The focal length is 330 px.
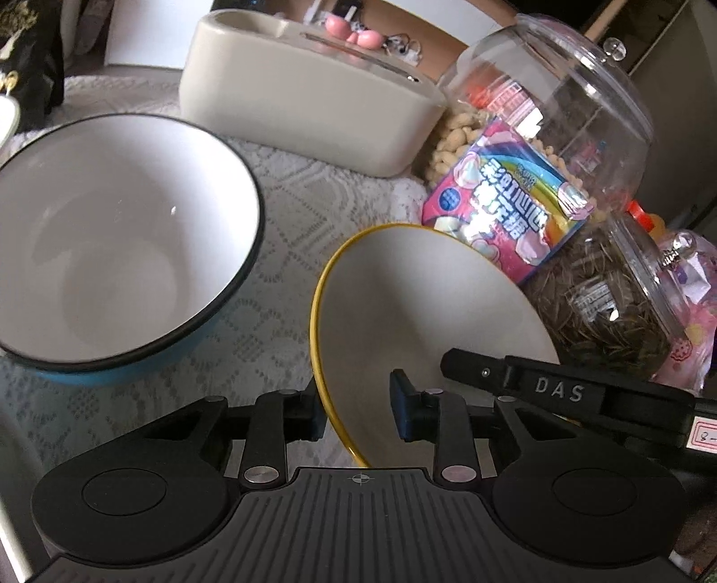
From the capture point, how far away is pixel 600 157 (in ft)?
0.854

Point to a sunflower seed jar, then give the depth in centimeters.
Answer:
(605,305), 20.0 centimeters

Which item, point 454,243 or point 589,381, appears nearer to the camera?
point 589,381

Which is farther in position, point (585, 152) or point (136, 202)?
point (585, 152)

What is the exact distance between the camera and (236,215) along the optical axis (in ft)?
0.438

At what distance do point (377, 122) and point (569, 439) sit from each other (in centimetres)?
27.2

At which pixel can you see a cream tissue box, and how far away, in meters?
(305,103), 0.242 meters

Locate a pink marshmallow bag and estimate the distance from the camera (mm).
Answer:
[502,197], 259 mm

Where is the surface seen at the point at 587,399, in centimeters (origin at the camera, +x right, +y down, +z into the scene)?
(8.2, 3.7, 9.6)

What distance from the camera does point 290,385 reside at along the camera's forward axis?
17.1 centimetres

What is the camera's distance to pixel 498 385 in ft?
0.481

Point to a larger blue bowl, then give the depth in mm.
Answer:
(112, 233), 161 mm

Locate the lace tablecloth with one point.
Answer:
(291,215)

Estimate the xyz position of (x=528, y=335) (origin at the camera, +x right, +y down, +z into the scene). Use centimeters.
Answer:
(10.2, 2.4, 18.4)

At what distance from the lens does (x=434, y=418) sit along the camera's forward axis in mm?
99

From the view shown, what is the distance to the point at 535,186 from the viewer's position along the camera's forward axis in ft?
0.753

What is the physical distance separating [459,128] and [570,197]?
5.18 inches

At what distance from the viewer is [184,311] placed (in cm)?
16.5

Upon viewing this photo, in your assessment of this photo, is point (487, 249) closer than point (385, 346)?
No

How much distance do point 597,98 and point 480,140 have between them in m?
0.150

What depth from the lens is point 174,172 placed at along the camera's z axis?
146 millimetres

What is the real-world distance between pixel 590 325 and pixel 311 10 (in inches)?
68.59
